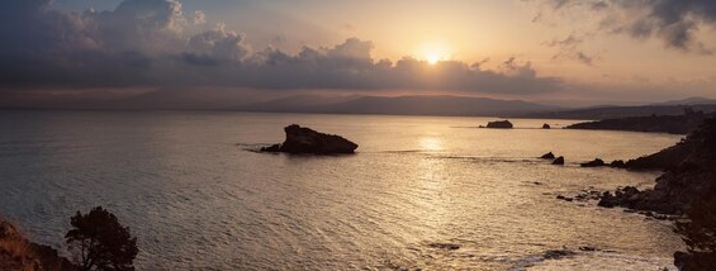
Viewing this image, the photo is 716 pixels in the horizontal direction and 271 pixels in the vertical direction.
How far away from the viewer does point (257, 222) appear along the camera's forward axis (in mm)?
53045

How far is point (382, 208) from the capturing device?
6320cm

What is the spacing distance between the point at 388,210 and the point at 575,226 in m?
20.3

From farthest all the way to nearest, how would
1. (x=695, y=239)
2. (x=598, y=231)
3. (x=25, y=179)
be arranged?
(x=25, y=179)
(x=598, y=231)
(x=695, y=239)

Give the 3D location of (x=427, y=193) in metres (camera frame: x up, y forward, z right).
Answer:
(-8.48, 76.99, 10.23)

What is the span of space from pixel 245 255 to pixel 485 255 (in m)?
19.3

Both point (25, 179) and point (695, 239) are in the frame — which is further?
point (25, 179)

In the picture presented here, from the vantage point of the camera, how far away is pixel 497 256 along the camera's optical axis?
42229 mm

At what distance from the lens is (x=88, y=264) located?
34147 millimetres

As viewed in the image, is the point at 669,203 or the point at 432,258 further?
the point at 669,203

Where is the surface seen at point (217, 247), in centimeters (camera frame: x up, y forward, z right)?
(-925, 4290, -1161)

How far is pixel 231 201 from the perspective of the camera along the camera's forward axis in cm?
6463

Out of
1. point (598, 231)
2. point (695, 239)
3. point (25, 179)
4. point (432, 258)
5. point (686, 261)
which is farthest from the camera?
point (25, 179)

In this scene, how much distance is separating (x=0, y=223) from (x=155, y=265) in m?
10.2

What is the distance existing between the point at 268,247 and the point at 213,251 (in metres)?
4.43

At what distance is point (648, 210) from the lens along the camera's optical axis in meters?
61.1

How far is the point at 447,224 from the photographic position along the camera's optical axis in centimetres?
5425

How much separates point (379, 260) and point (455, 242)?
9.40 metres

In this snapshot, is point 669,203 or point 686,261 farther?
point 669,203

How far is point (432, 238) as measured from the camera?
1891 inches

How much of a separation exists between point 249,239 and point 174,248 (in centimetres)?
653

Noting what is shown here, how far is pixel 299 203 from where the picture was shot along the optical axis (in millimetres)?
65348

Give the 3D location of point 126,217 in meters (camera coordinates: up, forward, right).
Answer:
(-8.41, 53.26, -23.85)
